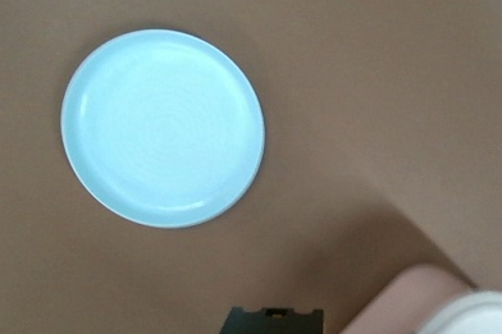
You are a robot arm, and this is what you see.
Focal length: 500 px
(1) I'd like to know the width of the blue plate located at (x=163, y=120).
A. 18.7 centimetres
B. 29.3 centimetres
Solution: A
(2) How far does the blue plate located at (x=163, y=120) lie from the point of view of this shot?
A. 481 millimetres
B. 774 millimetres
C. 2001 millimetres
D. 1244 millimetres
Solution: A
